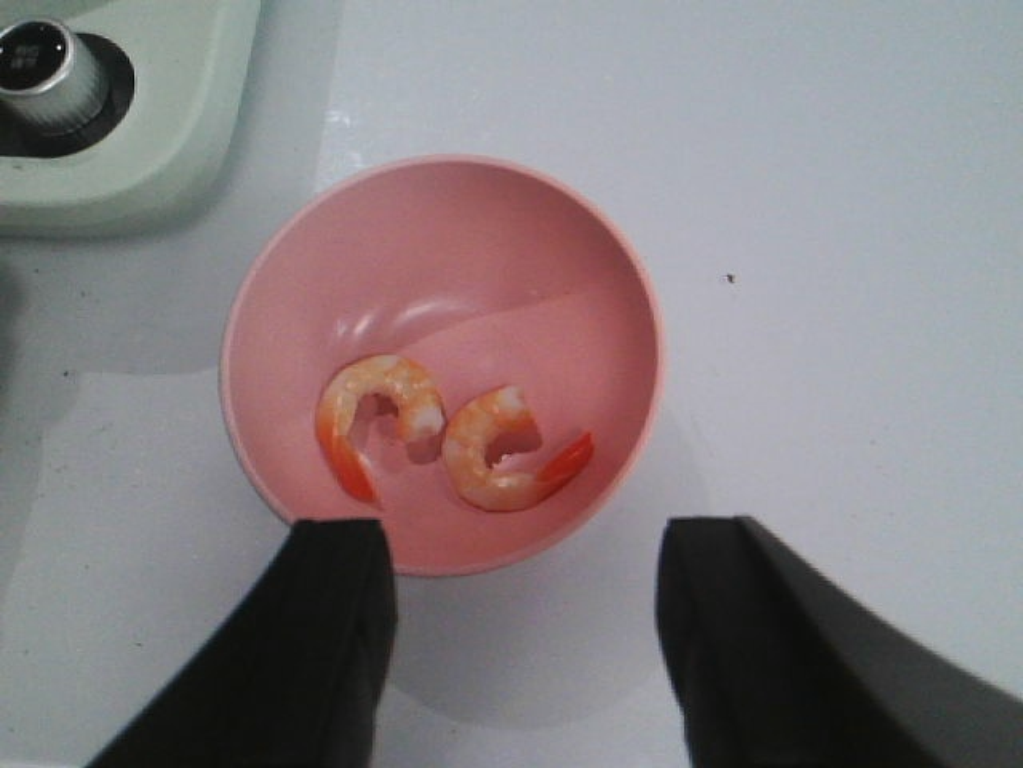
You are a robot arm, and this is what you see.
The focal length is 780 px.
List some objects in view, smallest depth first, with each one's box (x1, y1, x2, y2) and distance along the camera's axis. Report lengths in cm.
light green appliance: [0, 0, 261, 237], 26.7 cm
orange shrimp: [441, 386, 595, 512], 26.8 cm
orange shrimp: [315, 355, 444, 502], 27.6 cm
pink bowl: [221, 155, 662, 576], 28.5 cm

